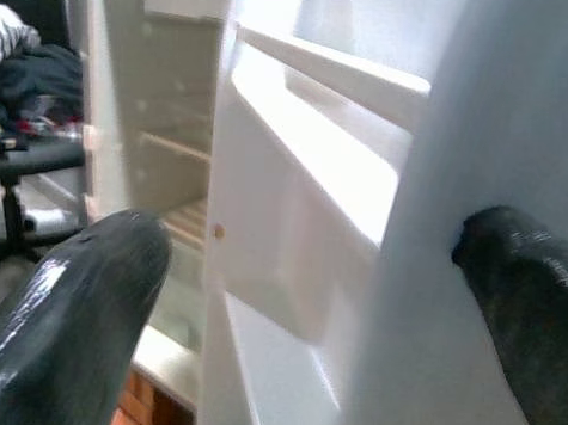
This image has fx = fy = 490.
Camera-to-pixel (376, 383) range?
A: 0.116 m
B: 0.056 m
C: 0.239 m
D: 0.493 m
A
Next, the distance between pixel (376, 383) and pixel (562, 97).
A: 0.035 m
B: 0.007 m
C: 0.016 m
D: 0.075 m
D
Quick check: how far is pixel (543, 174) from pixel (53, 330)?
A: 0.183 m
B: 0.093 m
B
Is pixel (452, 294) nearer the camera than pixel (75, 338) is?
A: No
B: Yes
A
